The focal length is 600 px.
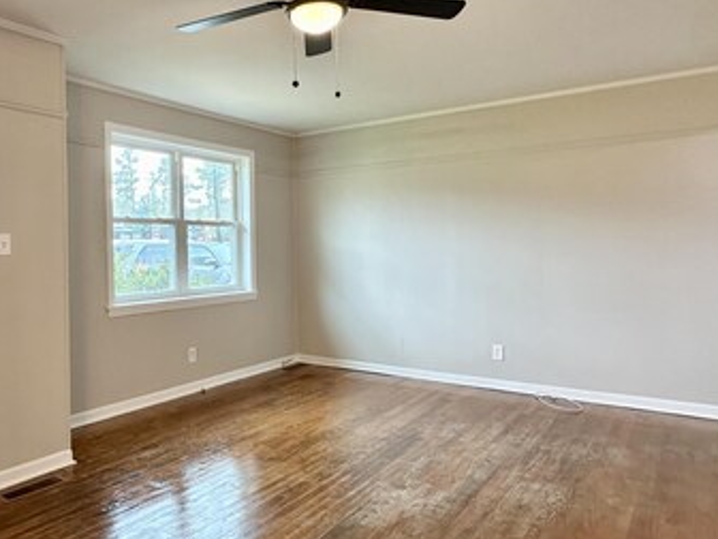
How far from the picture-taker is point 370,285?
19.6 feet

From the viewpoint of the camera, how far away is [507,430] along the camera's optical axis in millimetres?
4281

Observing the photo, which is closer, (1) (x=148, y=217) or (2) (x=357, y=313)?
(1) (x=148, y=217)

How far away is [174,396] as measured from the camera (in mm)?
4905

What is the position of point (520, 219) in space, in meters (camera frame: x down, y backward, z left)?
(-0.43, -5.27, -1.30)

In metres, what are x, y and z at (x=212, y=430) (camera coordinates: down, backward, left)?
(1.13, -4.09, 1.05)

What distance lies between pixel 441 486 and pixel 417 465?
0.30 meters

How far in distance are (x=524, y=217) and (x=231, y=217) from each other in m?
2.63

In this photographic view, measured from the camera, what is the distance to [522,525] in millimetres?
2922

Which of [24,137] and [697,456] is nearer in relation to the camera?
[24,137]

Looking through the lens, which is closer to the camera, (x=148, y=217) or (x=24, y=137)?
(x=24, y=137)

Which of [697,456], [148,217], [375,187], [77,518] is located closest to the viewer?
[77,518]

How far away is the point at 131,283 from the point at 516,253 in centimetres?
322

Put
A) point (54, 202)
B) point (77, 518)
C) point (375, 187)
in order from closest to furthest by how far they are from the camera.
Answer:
point (77, 518) < point (54, 202) < point (375, 187)

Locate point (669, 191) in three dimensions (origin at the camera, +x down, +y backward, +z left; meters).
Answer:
(-0.58, -4.76, -2.22)

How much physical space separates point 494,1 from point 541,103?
7.18 ft

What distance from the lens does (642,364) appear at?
4909mm

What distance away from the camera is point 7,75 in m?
2.96

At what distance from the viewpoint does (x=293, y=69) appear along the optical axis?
158 inches

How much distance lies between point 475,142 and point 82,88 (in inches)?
130

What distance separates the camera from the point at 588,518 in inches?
119

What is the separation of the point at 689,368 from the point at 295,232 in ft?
11.9

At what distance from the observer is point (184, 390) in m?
5.01
